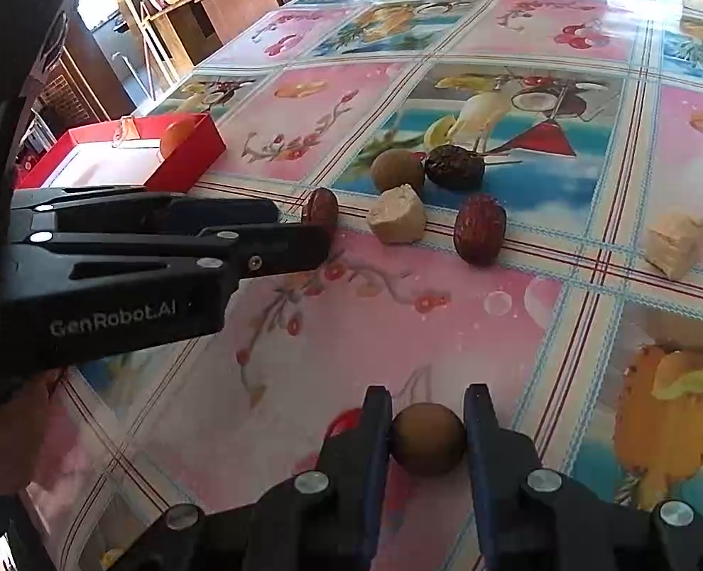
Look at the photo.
Pixel [182, 48] sits deeper in the scene than pixel [433, 336], by 168.0 centimetres.
Pixel [530, 196] sits deeper in the scene than pixel [447, 520], by 6.0 centimetres.
Pixel [199, 126] sits deeper in the scene than pixel [652, 208], by 12.4 centimetres.
Pixel [228, 182] has a depth from the camera of 25.8 centimetres.
Pixel [199, 126] and pixel [652, 208] are 26.3 centimetres apart.
